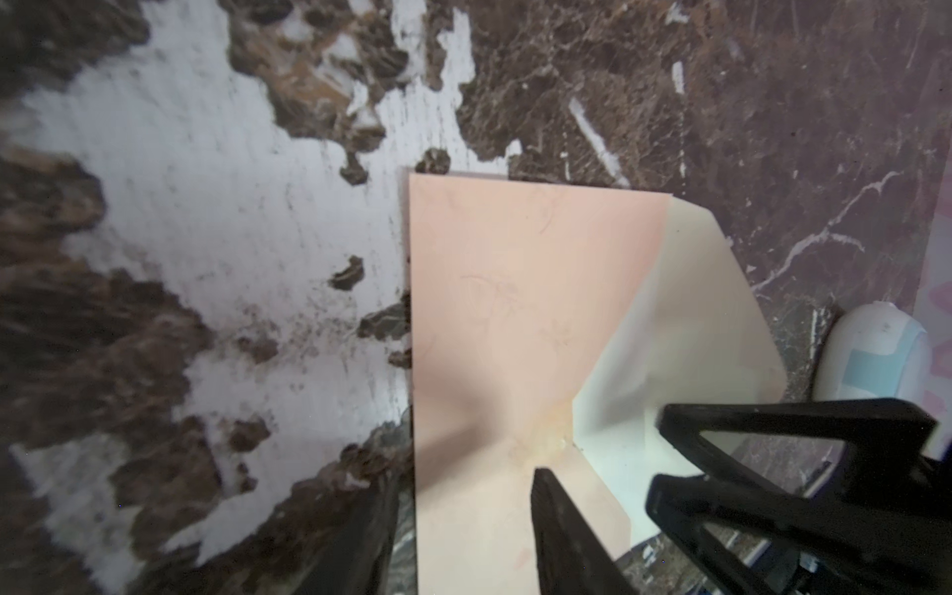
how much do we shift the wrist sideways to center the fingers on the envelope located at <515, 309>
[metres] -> 0.018 m right
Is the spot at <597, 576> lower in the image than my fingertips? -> yes
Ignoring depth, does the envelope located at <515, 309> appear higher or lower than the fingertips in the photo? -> higher
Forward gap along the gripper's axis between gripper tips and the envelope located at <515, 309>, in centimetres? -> 3.4 cm
